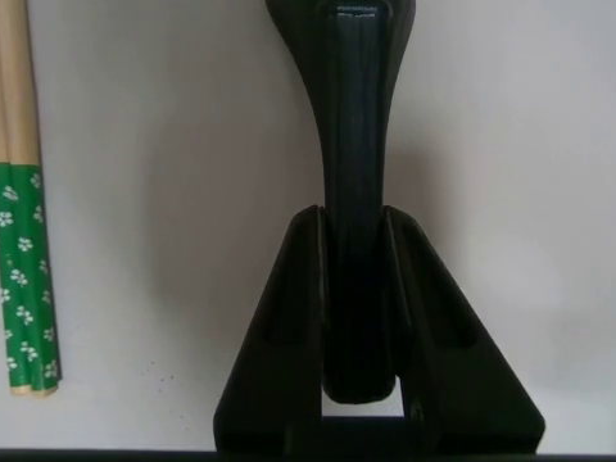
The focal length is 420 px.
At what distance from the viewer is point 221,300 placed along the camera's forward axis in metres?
0.160

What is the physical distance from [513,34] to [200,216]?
0.434 feet

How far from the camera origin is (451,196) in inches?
6.24

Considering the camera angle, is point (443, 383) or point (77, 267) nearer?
point (443, 383)

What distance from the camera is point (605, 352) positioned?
6.52 inches

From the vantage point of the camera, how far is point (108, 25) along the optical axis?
148 mm

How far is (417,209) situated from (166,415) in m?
0.124

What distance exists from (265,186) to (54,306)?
8.8 cm

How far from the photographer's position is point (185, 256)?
158 mm

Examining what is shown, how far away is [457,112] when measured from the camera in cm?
15.4

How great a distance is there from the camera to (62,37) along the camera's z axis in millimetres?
148

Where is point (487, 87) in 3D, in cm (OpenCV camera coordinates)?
(6.7, -5.3, 15.3)

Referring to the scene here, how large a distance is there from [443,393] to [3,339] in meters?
0.159

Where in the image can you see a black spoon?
[349, 141]

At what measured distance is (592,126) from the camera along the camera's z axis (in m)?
0.154

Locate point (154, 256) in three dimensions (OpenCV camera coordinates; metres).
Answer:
(-0.057, 0.009, 0.157)
